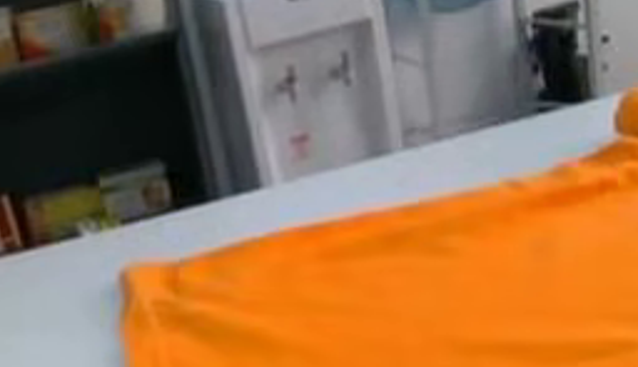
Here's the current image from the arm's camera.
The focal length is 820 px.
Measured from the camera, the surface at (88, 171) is 1770 millimeters away.
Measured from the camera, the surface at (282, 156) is 1567 millimeters away.
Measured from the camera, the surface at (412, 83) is 1962 millimeters away.
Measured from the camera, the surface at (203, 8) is 1581 millimeters away.
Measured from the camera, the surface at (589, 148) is 555 millimeters away.
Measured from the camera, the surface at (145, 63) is 1752 millimeters away.
